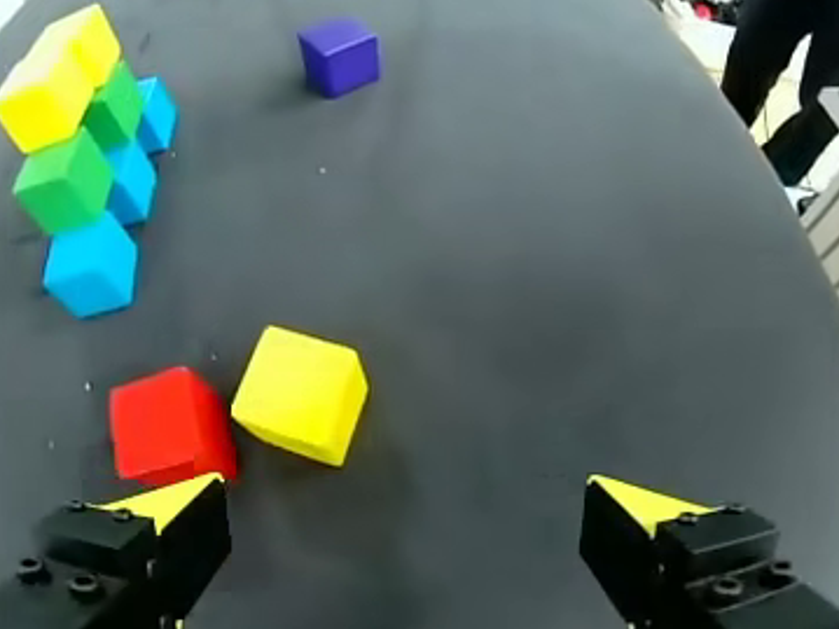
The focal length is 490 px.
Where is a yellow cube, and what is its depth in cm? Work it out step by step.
Location: (300, 396)
Edge pixels: (283, 446), (319, 340)
Size in the image = sqrt((319 - 283)**2 + (446 - 340)**2) = 112 px
Real size ~ 3.4 cm
Distance = focal length * real size / size in the image = 490 * 3.4 / 112 = 14.9 cm
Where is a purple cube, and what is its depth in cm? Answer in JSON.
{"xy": [342, 47], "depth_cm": 22.0}
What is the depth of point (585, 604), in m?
0.13
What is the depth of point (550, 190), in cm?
20.8
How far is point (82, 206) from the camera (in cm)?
16.2
